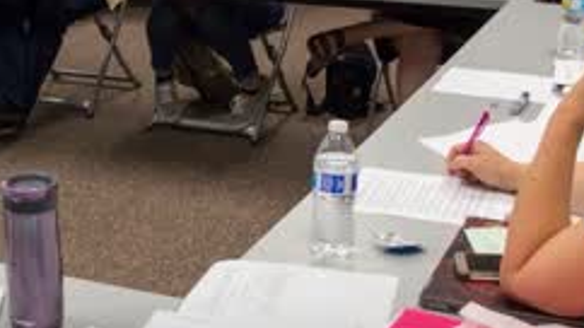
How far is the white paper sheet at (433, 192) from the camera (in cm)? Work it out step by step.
Edges: (357, 188), (511, 207)
Physical size ≈ 25.6 cm
Size in the image = √((511 - 357)² + (207 - 188)²) = 155 px
Focal length ≈ 1270 px
Depth = focal length · physical size / size in the image = 1270 · 25.6 / 155 = 209.8 cm
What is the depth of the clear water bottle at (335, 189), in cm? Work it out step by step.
Edges: (337, 118), (332, 259)
Physical size ≈ 21.1 cm
Size in the image = √((337 - 332)² + (259 - 118)²) = 141 px
Depth = focal length · physical size / size in the image = 1270 · 21.1 / 141 = 190.0 cm
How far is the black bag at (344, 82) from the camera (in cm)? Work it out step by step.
Edges: (360, 43), (347, 120)
Physical size ≈ 27.2 cm
Size in the image = √((360 - 347)² + (120 - 43)²) = 78 px
Depth = focal length · physical size / size in the image = 1270 · 27.2 / 78 = 442.9 cm
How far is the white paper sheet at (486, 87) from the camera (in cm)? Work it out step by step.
Edges: (436, 80), (552, 93)
Physical size ≈ 26.0 cm
Size in the image = √((552 - 436)² + (93 - 80)²) = 117 px
Depth = focal length · physical size / size in the image = 1270 · 26.0 / 117 = 282.2 cm
